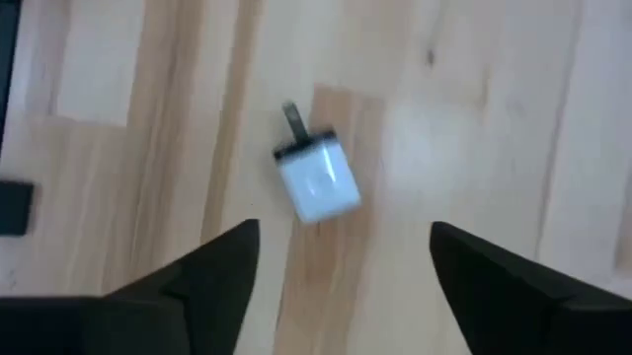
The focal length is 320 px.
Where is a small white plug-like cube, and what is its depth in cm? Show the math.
Location: (316, 179)
Edge pixels: (279, 170), (341, 147)
Span in pixels = √((341 - 279)² + (170 - 147)²) = 66 px
True span ≈ 2.9 cm
Distance from the camera = focal length × true span / span in pixels = 320 × 2.9 / 66 = 14.1 cm
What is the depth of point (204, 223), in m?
0.159
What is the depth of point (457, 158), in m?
0.167
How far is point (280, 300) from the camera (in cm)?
16.4
